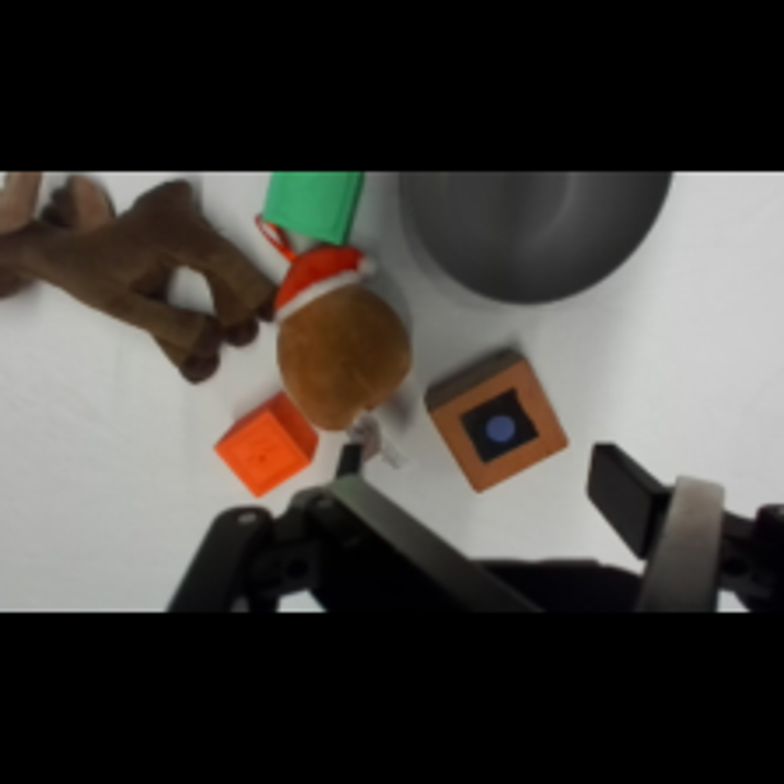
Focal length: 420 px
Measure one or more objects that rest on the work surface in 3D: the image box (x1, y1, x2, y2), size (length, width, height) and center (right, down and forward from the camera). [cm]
1. brown stuffed animal: [276, 245, 413, 430]; [11.6, 9.1, 8.1]; [-4.2, -4.5, 32.2] cm
2. wooden block: [427, 350, 567, 494]; [9.4, 8.9, 4.0]; [8.7, 2.1, 36.5] cm

